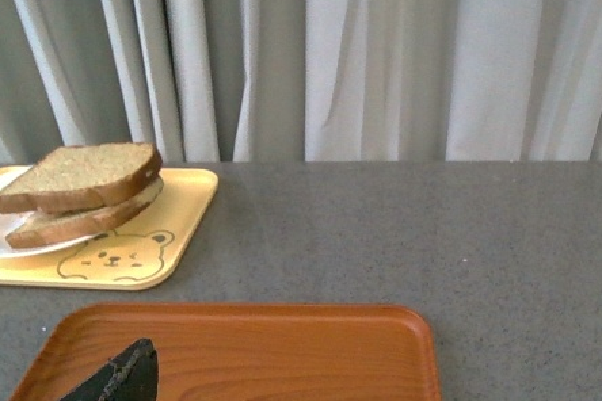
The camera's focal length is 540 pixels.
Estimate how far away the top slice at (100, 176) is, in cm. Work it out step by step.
Actual size ≈ 14.7 cm
Endpoints: (10, 183), (157, 172)
Size in the image = √((157 − 10)² + (183 − 172)²) = 147 px
Distance = focal length × actual size / size in the image = 540 × 14.7 / 147 = 54.0 cm
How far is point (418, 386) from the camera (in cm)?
39.9
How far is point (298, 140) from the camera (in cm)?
72.0
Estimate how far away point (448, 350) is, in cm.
43.0
